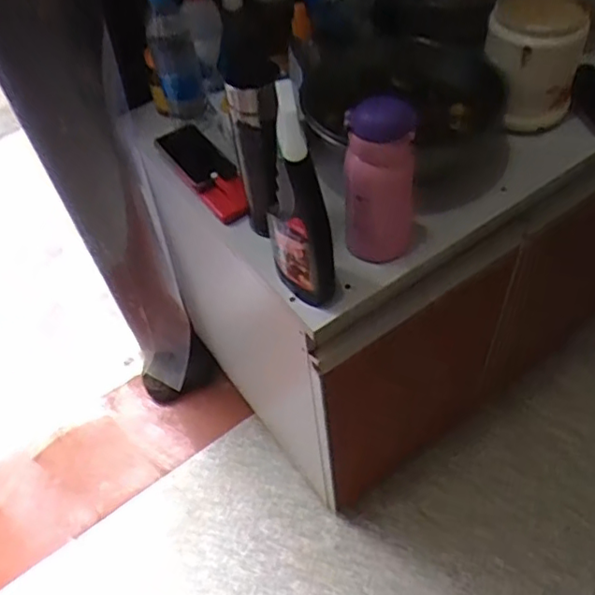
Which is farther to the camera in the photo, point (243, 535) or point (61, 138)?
point (243, 535)

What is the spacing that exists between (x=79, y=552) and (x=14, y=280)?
3.080ft

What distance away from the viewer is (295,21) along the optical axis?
0.838m

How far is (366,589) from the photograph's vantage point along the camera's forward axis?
1.192m

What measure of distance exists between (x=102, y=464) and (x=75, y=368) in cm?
28.3

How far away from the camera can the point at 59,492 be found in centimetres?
136.9

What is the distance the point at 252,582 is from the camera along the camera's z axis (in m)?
1.214

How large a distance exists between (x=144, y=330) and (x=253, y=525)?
48.2cm

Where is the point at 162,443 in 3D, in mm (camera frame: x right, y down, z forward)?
(-300, 325, 1372)

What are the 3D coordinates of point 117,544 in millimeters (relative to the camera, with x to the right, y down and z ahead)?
(-368, 506, 1266)

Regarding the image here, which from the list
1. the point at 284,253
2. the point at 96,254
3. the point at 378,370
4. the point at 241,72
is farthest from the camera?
the point at 378,370

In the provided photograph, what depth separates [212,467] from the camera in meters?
1.349

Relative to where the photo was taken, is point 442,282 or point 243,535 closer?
point 442,282

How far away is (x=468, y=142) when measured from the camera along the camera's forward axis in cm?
88.9

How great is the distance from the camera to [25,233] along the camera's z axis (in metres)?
1.837

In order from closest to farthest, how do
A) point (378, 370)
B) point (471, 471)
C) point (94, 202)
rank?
point (94, 202)
point (471, 471)
point (378, 370)

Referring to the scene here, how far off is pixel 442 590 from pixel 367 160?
89.7 centimetres

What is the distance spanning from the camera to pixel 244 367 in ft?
4.329

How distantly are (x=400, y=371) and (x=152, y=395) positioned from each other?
0.719 meters

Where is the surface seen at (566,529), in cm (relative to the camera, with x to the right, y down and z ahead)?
(53.3, 45.9, 122.7)

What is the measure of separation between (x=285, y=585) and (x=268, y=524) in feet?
0.405

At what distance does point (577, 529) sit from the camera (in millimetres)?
1223

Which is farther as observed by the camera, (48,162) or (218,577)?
(218,577)
